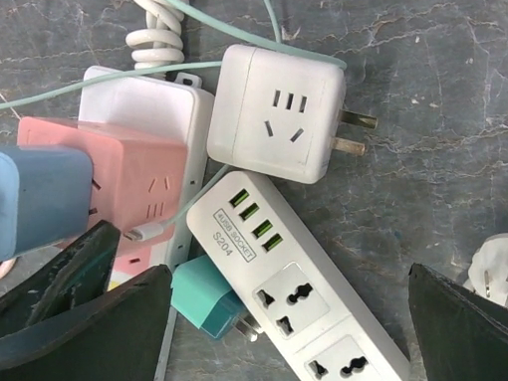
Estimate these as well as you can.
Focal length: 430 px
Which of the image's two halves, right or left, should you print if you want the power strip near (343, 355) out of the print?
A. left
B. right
A.
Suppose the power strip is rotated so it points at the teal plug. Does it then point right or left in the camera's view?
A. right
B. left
B.
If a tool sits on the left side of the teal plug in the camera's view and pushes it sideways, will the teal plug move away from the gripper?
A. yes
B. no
B.
